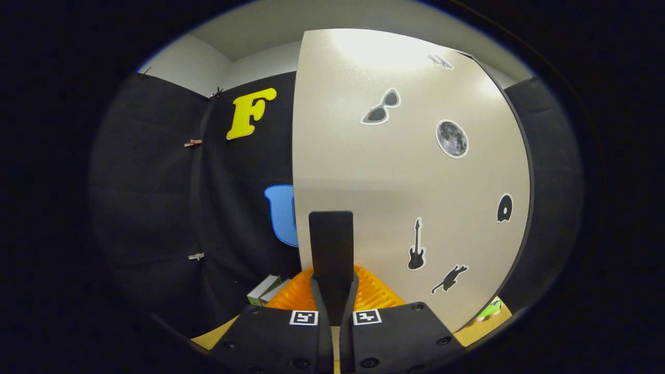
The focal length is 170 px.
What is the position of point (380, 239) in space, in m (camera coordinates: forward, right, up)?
(0.158, 0.047, -0.056)

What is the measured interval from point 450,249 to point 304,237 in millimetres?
174

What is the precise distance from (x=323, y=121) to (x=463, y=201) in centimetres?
19.1

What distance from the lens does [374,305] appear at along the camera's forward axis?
73mm

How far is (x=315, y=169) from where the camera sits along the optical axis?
0.161 m

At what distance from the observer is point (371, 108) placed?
16.0 cm

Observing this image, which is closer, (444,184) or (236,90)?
(444,184)

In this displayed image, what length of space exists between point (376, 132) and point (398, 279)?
18.7 cm

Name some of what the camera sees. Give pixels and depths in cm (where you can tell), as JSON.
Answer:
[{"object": "beige sticker-decorated cabinet door", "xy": [405, 176], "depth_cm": 15.8}, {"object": "flat black door handle", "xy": [331, 255]}]

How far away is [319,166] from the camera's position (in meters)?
0.161

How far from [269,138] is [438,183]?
59.6 cm

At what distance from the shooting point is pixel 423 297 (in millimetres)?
155

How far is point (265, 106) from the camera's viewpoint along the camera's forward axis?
0.555 metres

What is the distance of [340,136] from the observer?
0.528 ft

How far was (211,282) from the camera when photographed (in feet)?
1.596

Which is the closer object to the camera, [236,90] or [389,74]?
[389,74]

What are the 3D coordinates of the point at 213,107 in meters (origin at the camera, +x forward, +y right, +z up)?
(0.512, -0.538, 0.422)
